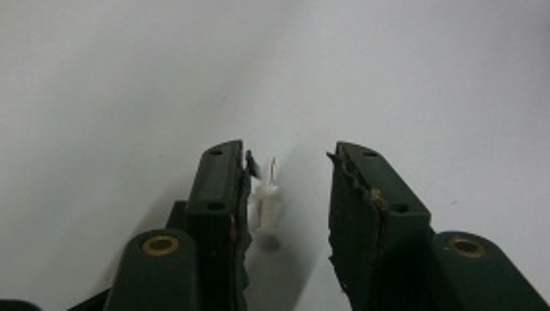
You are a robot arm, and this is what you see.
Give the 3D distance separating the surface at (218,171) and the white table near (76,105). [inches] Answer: 2.7
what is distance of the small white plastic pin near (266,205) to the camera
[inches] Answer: 4.9
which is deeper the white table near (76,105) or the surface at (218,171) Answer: white table near (76,105)
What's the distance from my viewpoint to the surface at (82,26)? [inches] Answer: 5.6
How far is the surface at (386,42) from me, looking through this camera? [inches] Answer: 6.4
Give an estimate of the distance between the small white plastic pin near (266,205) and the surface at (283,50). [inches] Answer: 2.3
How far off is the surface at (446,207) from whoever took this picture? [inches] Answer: 5.4
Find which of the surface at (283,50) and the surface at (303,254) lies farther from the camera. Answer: surface at (283,50)
